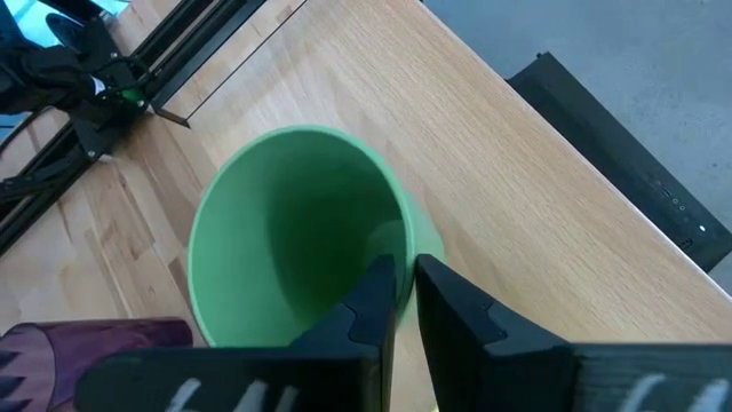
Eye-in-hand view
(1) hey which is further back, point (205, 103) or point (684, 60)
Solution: point (684, 60)
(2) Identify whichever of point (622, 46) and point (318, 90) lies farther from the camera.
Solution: point (622, 46)
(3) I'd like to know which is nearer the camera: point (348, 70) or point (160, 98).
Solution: point (348, 70)
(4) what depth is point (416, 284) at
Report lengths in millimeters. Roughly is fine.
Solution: about 99 mm
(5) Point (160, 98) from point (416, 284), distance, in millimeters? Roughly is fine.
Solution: about 550 mm
